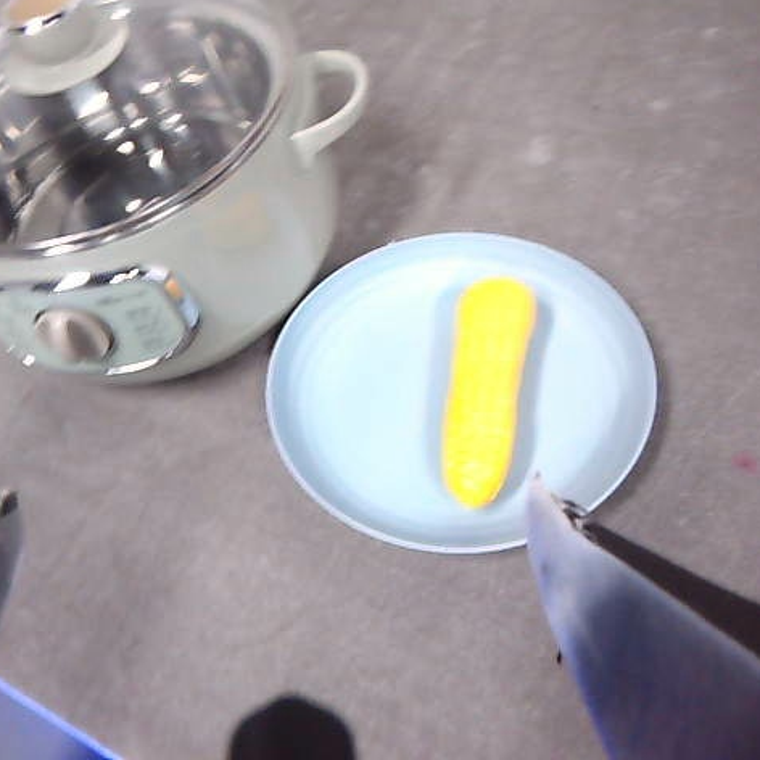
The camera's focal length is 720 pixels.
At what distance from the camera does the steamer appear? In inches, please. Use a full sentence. The estimated depth of the steamer from the camera is 15 inches.
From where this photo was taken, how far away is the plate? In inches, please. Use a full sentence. The photo places the plate at a depth of 16 inches.
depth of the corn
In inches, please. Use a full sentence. The z-distance from the camera to the corn is 14 inches.
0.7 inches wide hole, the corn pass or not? No
